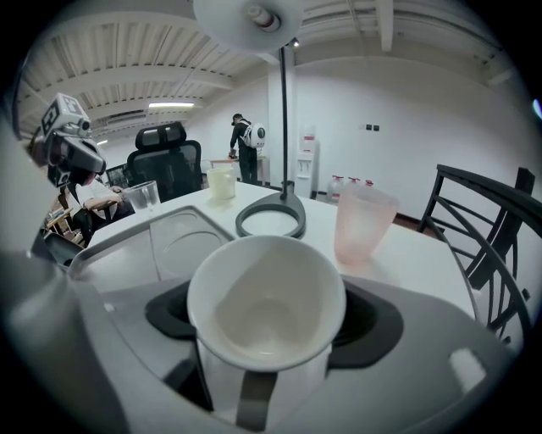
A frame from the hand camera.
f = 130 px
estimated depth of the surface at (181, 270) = 0.14 meters
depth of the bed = can't see any bed
